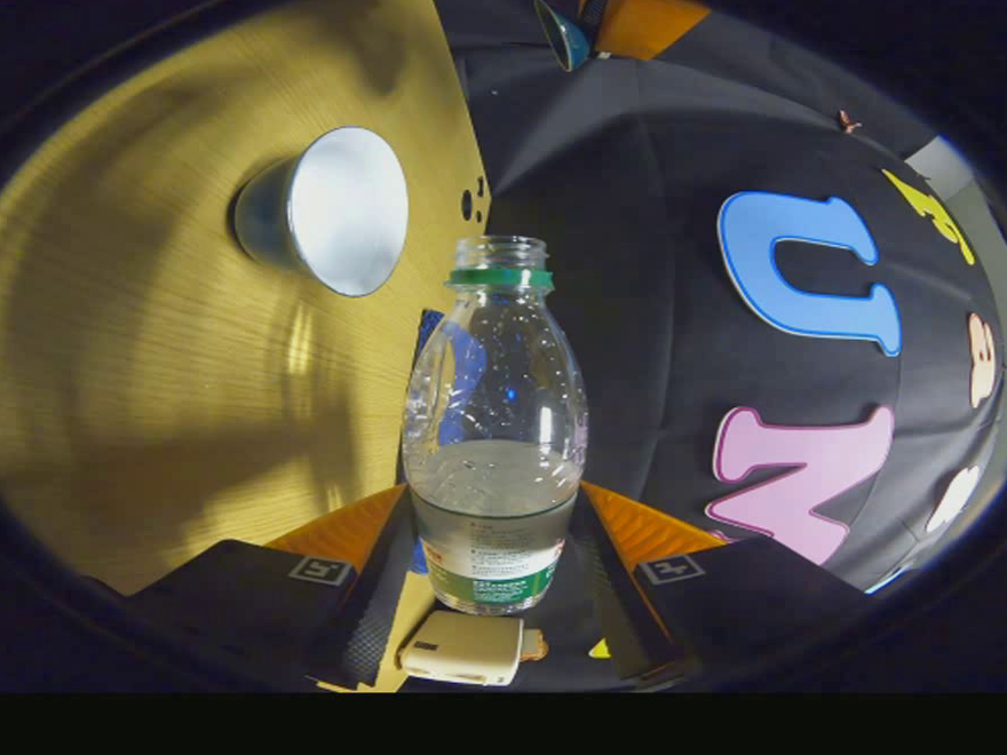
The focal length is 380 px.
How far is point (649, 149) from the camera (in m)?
0.482
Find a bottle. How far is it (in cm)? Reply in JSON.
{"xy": [494, 427], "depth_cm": 10.7}
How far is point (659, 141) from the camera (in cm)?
47.0
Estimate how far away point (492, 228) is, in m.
0.623
